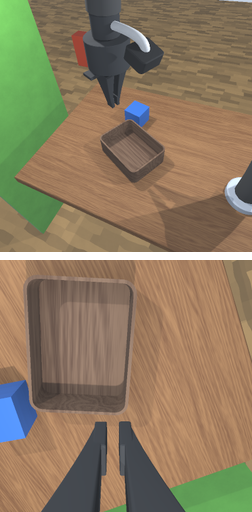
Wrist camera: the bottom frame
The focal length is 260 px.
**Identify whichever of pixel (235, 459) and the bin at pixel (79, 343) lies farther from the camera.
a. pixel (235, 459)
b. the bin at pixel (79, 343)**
a

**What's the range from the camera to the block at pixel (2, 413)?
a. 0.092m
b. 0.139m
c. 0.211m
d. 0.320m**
d

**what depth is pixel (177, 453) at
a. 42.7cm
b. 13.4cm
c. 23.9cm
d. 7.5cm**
a

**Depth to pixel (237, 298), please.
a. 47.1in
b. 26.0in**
a

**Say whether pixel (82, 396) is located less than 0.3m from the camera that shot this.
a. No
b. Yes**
a

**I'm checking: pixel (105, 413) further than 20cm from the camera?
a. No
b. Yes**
b

